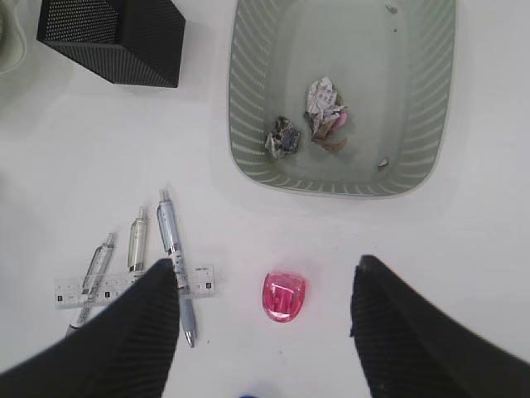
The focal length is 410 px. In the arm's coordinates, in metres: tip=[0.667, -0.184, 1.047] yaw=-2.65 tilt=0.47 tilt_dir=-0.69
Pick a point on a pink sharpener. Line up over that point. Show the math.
Pink sharpener: at (284, 289)
Where the gripper would land: (310, 213)
Offset right in the image ≈ -0.022 m
Offset up in the image ≈ -0.066 m
Image right, in the arm's axes = (cos(yaw), sin(yaw)) = (cos(-2.65), sin(-2.65)) = (-0.882, -0.472)
Image up, in the arm's axes = (-sin(yaw), cos(yaw)) = (0.472, -0.882)
Move = offset right × image right + offset up × image up = -0.022 × (-0.882, -0.472) + (-0.066) × (0.472, -0.882) = (-0.012, 0.069) m
Target = tip + move = (0.667, -0.184) + (-0.012, 0.069) = (0.655, -0.115) m
Length of the move = √((-0.012)² + 0.069²) = 0.070 m
Lined up before the move (within 0.02 m)? 0.070 ≥ 0.02, so no
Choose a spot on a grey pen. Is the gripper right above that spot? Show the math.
Grey pen: at (166, 217)
Where the gripper would land: (310, 213)
Offset right in the image ≈ -0.137 m
Offset up in the image ≈ -0.005 m
Image right, in the arm's axes = (cos(yaw), sin(yaw)) = (cos(-2.65), sin(-2.65)) = (-0.882, -0.472)
Image up, in the arm's axes = (-sin(yaw), cos(yaw)) = (0.472, -0.882)
Move = offset right × image right + offset up × image up = -0.137 × (-0.882, -0.472) + (-0.005) × (0.472, -0.882) = (0.118, 0.069) m
Target = tip + move = (0.667, -0.184) + (0.118, 0.069) = (0.785, -0.115) m
Length of the move = √(0.118² + 0.069²) = 0.137 m
Lined up (within 0.02 m)? 0.137 ≥ 0.02, so no
